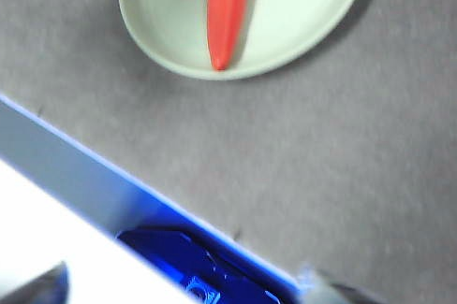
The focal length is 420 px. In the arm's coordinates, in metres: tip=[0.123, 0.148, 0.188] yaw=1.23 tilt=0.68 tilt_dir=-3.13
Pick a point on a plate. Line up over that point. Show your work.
Plate: at (160, 25)
Spot straight below the gripper: (251, 291)
Offset right in the image: about -0.073 m
Offset up in the image: about 0.227 m
Image right, in the arm's axes = (cos(yaw), sin(yaw)) = (cos(1.23), sin(1.23)) = (0.334, 0.942)
Image up, in the arm's axes = (-sin(yaw), cos(yaw)) = (-0.942, 0.334)
Move = offset right * image right + offset up * image up = -0.073 * (0.334, 0.942) + 0.227 * (-0.942, 0.334) = (-0.238, 0.007) m
Target = tip + move = (0.123, 0.148) + (-0.238, 0.007) = (-0.115, 0.155) m
Distance to move = sqrt((-0.238)^2 + 0.007^2) = 0.238 m
Lined up to begin with (within 0.02 m)? 0.238 >= 0.02, so no
